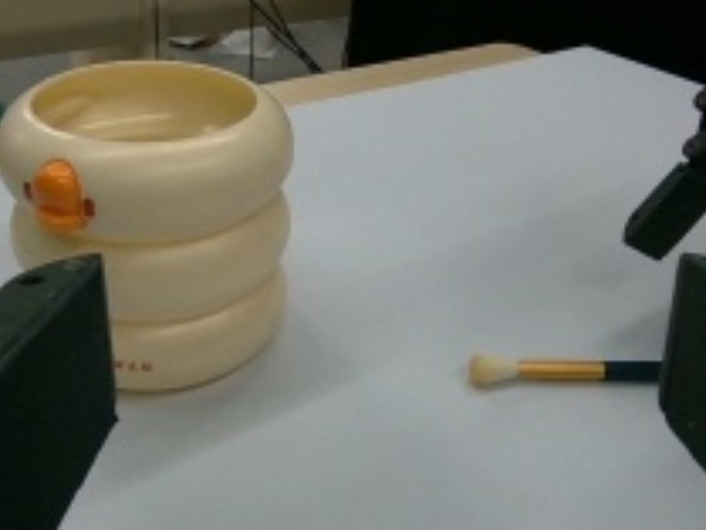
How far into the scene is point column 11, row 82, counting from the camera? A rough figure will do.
Roughly 83 inches

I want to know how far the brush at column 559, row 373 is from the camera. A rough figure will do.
Roughly 11 inches

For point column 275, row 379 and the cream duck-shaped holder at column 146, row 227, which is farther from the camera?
Point column 275, row 379

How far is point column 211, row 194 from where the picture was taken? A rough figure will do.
Roughly 9 inches

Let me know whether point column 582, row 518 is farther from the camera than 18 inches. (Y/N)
N

